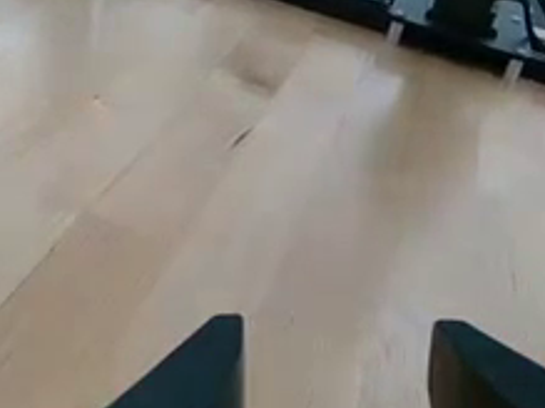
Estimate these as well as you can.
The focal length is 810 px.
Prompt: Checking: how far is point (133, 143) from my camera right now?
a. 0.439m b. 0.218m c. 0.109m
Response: a.

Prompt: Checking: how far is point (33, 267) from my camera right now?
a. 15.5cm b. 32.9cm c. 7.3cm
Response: b.

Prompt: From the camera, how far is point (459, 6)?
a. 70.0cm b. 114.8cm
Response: a.

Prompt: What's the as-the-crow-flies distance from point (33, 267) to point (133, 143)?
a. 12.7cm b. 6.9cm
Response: a.

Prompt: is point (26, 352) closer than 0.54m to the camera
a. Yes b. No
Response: a.

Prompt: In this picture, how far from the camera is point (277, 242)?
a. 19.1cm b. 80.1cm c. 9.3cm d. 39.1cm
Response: d.

